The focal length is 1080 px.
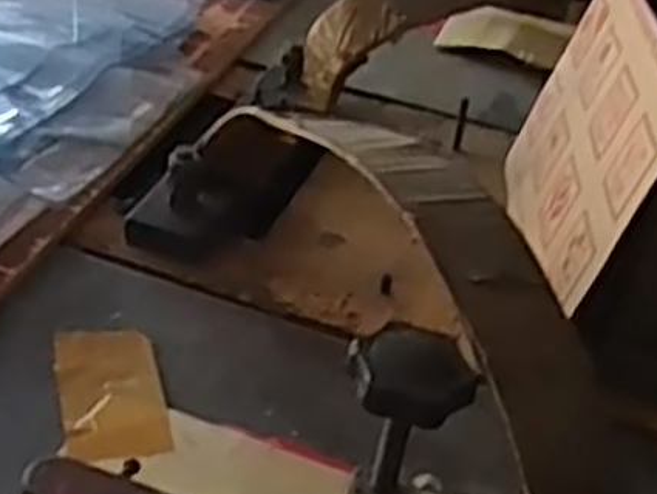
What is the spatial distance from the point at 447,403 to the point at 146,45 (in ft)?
1.857

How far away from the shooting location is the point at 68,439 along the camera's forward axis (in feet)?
1.620

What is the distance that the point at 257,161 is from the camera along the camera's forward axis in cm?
66.7

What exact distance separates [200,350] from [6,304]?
0.345ft

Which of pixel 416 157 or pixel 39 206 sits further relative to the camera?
pixel 39 206

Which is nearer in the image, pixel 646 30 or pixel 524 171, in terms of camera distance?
pixel 646 30

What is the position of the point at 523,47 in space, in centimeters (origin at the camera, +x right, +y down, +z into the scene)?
(16.5, -17.0, 92.2)

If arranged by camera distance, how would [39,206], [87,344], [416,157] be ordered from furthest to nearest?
[39,206] → [87,344] → [416,157]

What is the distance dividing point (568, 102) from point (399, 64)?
0.817 ft

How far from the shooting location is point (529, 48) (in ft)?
3.016

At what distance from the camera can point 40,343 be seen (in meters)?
0.546

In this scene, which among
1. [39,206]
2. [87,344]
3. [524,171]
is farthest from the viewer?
[524,171]

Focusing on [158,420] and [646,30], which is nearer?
[158,420]

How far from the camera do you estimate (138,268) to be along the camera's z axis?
0.619m

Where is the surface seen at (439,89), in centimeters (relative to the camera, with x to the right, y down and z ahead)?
(8.9, -12.7, 86.6)

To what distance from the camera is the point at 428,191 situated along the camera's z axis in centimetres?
46.7

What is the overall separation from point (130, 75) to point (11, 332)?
27.2cm

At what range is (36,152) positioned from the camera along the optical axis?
2.229ft

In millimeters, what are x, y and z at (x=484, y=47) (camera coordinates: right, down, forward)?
(133, -171, 924)

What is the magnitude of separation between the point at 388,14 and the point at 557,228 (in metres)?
0.200

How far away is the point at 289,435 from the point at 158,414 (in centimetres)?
6.3

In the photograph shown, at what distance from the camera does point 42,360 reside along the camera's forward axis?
1.760ft

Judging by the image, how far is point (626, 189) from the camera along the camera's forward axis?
0.534 meters
